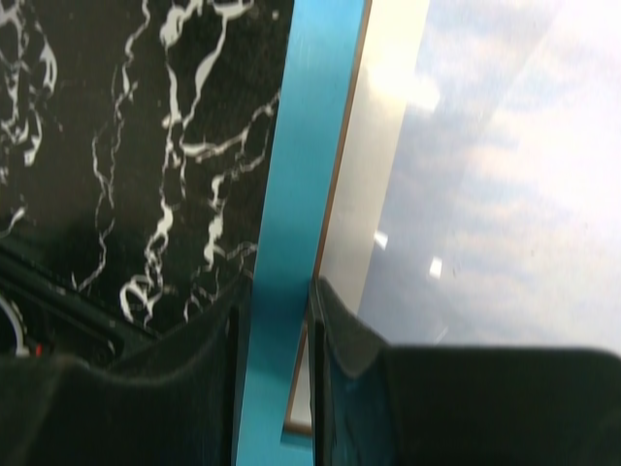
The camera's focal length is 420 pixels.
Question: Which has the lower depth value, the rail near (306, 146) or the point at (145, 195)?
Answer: the rail near (306, 146)

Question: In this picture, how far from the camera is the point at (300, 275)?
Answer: ~14.1 cm

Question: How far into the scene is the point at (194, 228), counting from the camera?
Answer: ~25.0 cm

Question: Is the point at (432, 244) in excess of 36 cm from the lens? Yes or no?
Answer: no

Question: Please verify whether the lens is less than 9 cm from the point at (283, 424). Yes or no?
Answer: no

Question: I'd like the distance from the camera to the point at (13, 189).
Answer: ~28.1 cm

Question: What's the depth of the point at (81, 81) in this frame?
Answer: ~24.5 cm

